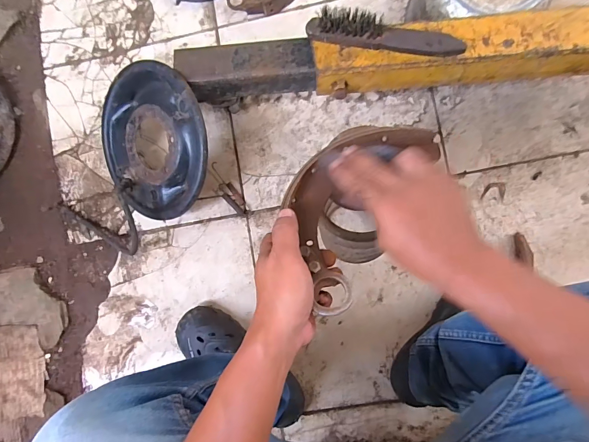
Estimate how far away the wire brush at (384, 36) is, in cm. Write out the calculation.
Edges: (306, 24), (466, 45)
Actual size across the line of sight ≈ 24.0 cm
Apparent size = √((466 − 306)² + (45 − 24)²) = 161 px
Focal length ≈ 360 px
Depth = focal length × actual size ÷ apparent size = 360 × 24.0 ÷ 161 = 53.7 cm
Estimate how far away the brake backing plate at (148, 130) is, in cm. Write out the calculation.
Edges: (144, 60), (164, 220)
Actual size across the line of sight ≈ 30.0 cm
Apparent size = √((164 − 144)² + (220 − 60)²) = 161 px
Depth = focal length × actual size ÷ apparent size = 360 × 30.0 ÷ 161 = 67.1 cm
